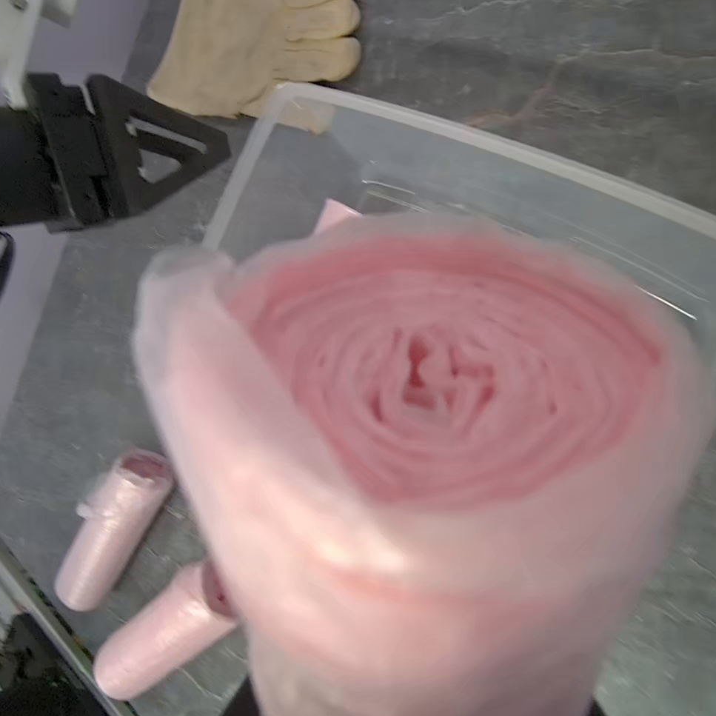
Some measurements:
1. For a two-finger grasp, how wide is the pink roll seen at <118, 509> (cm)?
5.5 centimetres.
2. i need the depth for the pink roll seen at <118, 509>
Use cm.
40.5 centimetres.
